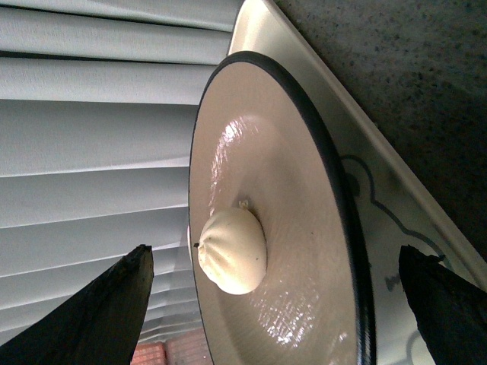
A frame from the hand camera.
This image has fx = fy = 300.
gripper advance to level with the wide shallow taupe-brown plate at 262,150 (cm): 8.9
